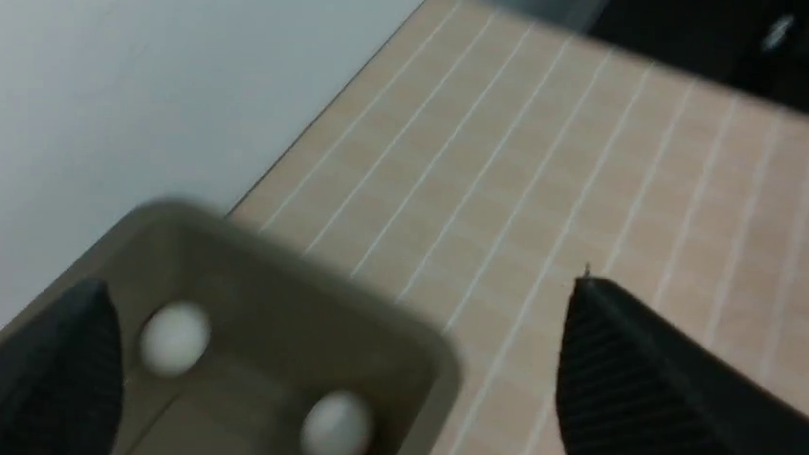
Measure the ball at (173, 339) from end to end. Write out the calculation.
Actual span: about 4.8 cm
Edge pixels: (150, 369), (199, 308)
Span in pixels = sqrt((199 - 150)^2 + (369 - 308)^2) = 78 px
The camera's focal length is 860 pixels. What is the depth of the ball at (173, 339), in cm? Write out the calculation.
Distance from the camera = focal length * actual span / span in pixels = 860 * 4.8 / 78 = 52.9 cm
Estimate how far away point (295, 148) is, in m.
0.732
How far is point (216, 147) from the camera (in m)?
0.615
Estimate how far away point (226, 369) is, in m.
0.565
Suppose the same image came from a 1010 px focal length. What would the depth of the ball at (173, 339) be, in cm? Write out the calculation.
Distance from the camera = focal length * actual span / span in pixels = 1010 * 4.8 / 78 = 62.2 cm
